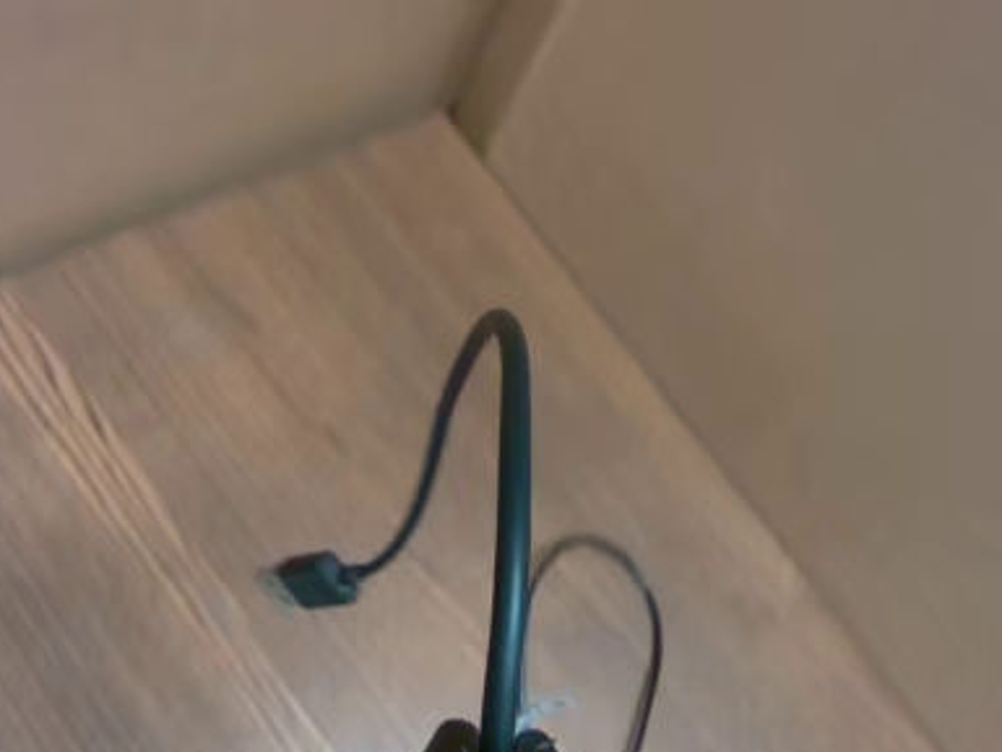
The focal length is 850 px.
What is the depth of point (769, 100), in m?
0.517
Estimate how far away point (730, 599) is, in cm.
65.8
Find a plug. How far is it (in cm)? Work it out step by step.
Position in the image: (308, 581)
Opposite edges: (261, 580), (357, 580)
Apparent size = 357 - 261 = 96 px
Physical size ≈ 6.1 cm
Distance from the camera = focal length × physical size / apparent size = 850 × 6.1 / 96 = 54.0 cm
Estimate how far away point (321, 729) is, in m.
0.516
